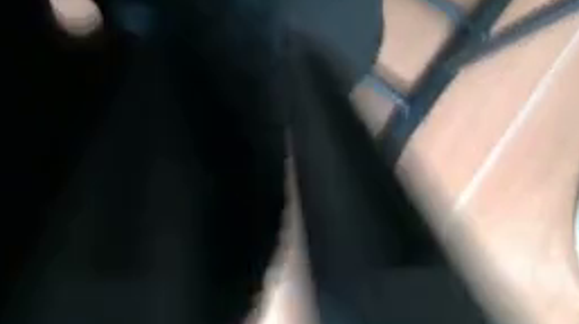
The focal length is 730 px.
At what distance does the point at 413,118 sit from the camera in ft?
3.69

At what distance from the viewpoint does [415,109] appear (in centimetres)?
112.6

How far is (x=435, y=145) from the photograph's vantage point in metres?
1.16

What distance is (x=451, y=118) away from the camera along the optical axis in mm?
1165

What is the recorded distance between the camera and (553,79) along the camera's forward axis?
1183mm

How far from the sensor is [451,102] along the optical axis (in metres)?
1.17
